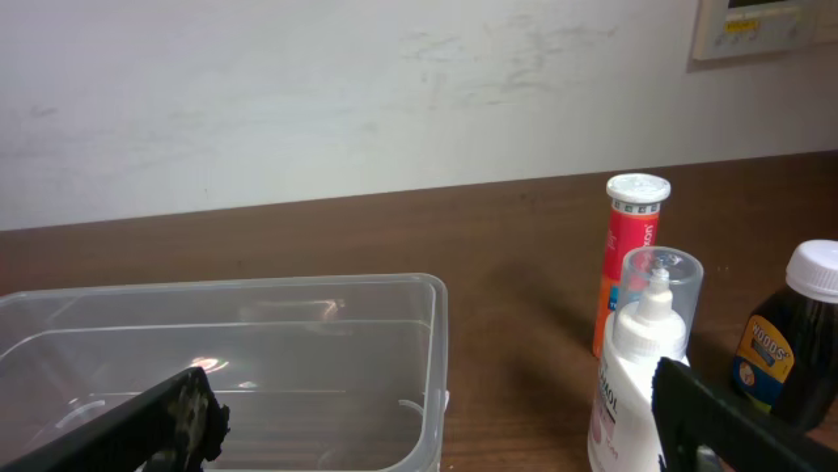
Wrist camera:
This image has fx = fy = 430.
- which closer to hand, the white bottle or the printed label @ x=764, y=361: The white bottle.
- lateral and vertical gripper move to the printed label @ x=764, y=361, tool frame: Right 203 mm, down 98 mm.
